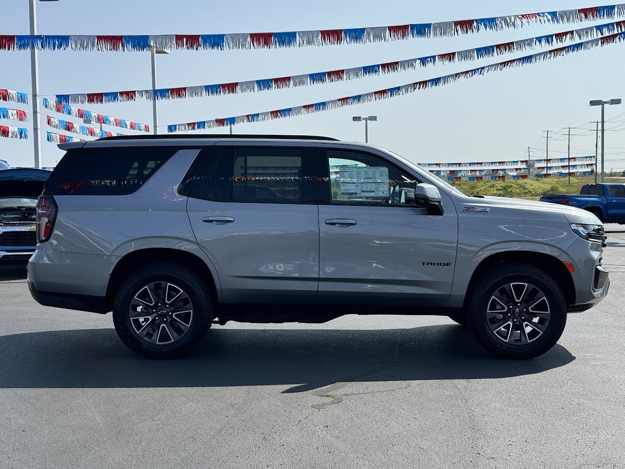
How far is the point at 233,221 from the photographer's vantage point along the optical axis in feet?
20.2

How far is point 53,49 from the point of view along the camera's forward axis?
50.1ft

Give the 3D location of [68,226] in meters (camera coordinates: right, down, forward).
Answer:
(-2.14, -0.07, 6.27)

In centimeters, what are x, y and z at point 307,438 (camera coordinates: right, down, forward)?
(-3, 122, 429)

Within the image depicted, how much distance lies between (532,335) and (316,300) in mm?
1931

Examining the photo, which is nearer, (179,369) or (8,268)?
(179,369)

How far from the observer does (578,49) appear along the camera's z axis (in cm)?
1551

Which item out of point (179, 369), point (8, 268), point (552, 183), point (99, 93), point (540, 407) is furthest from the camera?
point (552, 183)

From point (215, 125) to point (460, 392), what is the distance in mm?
21861

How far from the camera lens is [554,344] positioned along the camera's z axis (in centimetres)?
654

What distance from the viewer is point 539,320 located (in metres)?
6.32

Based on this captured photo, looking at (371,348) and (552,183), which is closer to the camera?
(371,348)

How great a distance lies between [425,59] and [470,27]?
98.0 inches

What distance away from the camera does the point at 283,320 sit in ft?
20.7

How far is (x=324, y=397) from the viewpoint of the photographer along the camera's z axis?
5.16m

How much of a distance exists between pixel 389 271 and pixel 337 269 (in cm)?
44

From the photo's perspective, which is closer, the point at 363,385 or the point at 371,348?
the point at 363,385

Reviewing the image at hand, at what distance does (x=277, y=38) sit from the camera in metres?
14.7

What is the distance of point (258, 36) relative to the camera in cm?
1484

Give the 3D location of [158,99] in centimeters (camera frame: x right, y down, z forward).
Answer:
(-453, -398, 2112)

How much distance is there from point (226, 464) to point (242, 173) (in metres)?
3.02

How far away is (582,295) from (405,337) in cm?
185

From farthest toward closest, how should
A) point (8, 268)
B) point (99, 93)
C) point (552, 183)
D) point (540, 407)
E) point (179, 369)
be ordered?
point (552, 183)
point (99, 93)
point (8, 268)
point (179, 369)
point (540, 407)
